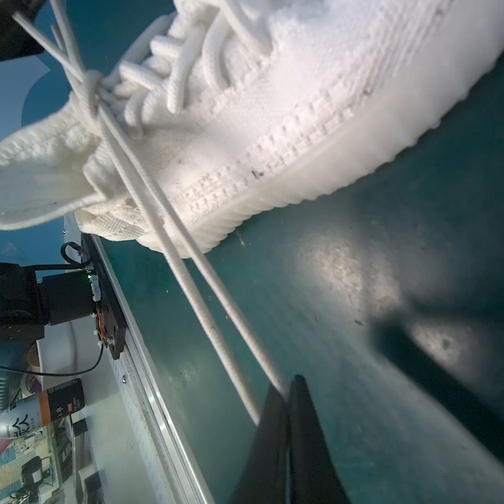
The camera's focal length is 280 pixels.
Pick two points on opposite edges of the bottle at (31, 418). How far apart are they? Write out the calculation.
Physical size ≈ 6.6 cm
Endpoints: (22, 399), (37, 429)
Size in the image = √((37 - 22)² + (429 - 399)²) = 34 px
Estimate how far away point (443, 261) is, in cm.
8.9
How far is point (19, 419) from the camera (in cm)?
56.6
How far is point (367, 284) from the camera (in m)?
0.109
